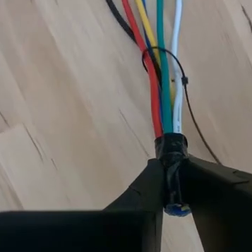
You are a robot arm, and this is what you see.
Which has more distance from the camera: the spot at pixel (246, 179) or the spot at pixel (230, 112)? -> spot at pixel (230, 112)
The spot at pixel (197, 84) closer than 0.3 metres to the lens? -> Yes.
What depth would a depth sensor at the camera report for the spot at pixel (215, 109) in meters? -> 0.174
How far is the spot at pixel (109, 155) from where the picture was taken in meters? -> 0.191
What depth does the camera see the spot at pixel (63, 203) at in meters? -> 0.200
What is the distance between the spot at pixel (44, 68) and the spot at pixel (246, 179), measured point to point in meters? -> 0.175
